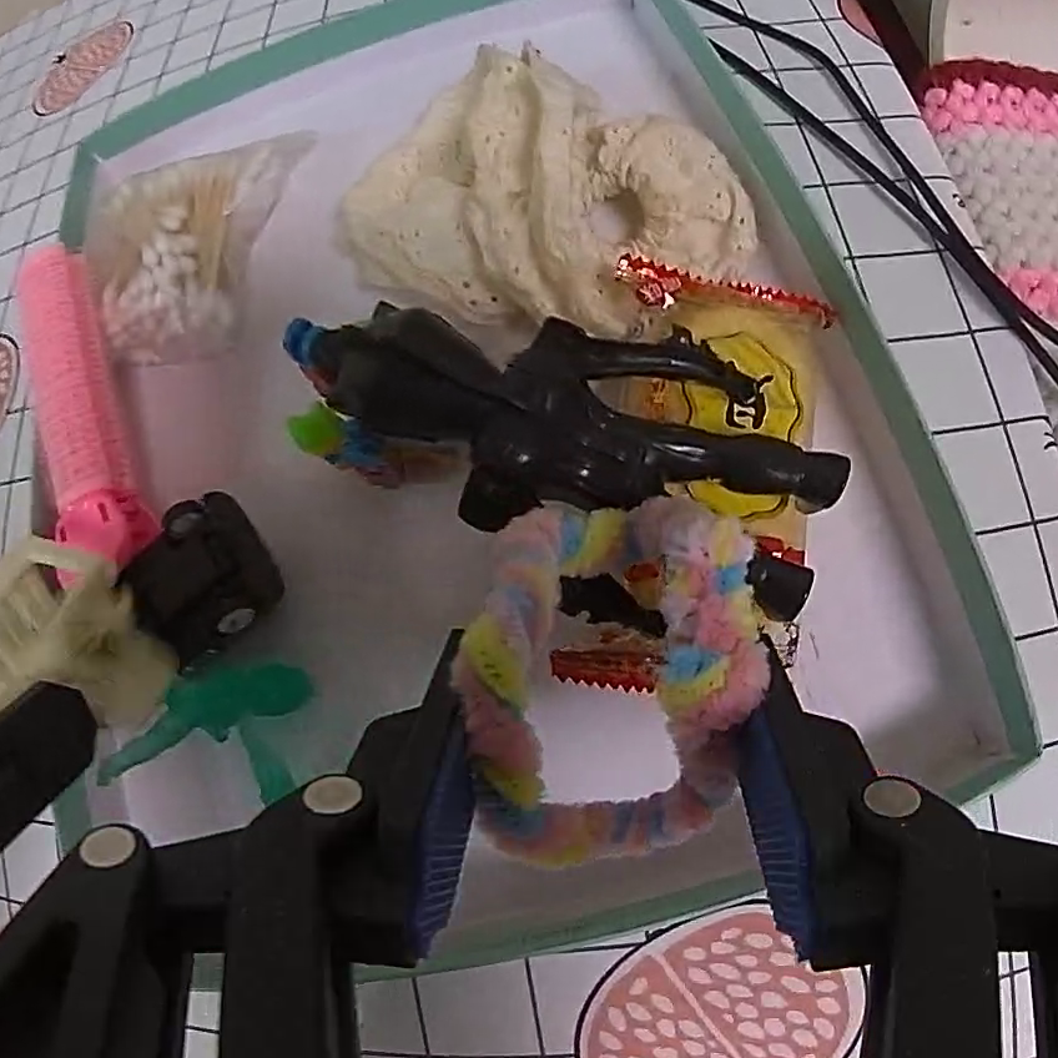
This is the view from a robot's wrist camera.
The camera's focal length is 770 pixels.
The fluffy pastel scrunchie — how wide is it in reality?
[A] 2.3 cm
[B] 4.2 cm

B

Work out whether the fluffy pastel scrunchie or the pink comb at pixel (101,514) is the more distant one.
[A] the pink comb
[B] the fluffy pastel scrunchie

A

